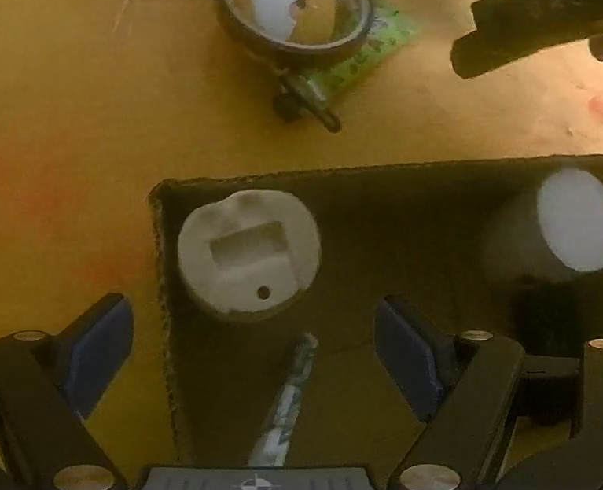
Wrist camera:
Q1. Which sits further from the lens, the point near 248,253 or the spot at 341,95?
A1. the spot at 341,95

Q2. Work out how far the thin wrapped stick near 284,414 is from the camera's viewpoint. Round it.
A2. roughly 22 cm

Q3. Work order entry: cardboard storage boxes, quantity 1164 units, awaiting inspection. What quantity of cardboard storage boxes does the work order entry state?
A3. The work order entry states a quantity of 1164 units.

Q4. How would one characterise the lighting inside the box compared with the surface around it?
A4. The interior of the box is dim and shadowed, whereas the surrounding surface is brighter.

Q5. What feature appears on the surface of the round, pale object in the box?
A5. It has a rectangular recess and a small dark round hole.

Q6. Guess how far the point near 571,225 is from the lens. Round it.
A6. roughly 25 cm

Q7. If you stretched a string from the spot at 523,258 straight to the thin wrapped stick near 284,414, how long would it be? Round it.
A7. roughly 13 cm

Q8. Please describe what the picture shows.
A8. The picture shows a gripper positioned over an open cardboard box holding a round pale object, a slender patterned item and a whitish cylindrical object, with other items on the orange-brown surface beyond.

